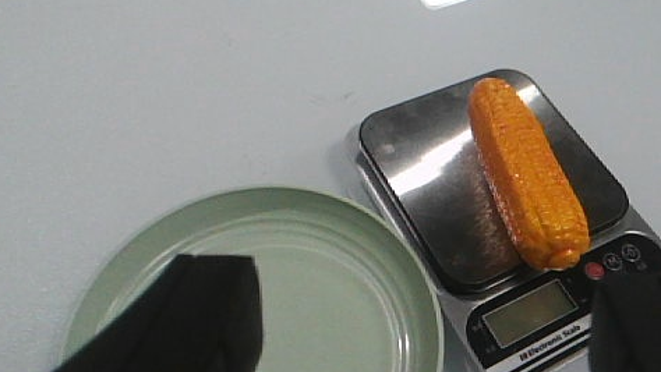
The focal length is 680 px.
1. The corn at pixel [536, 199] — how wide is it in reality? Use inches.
Probably around 1.6 in.
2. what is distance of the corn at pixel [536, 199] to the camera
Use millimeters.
The depth is 377 mm.
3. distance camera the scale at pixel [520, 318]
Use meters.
About 0.390 m from the camera.
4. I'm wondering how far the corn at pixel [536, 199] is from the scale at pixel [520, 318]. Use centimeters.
roughly 7.0 cm
